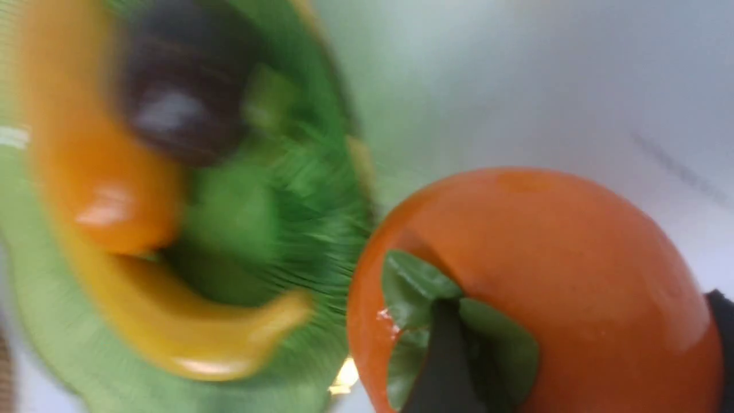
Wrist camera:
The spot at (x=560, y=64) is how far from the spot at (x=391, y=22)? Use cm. 6.9 cm
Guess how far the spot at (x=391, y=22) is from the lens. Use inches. 8.2 in
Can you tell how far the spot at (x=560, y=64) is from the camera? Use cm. 18.2 cm
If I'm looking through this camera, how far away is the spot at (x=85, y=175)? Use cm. 22.1 cm
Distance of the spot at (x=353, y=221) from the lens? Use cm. 22.7 cm
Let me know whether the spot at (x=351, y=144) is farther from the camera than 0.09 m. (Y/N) Y
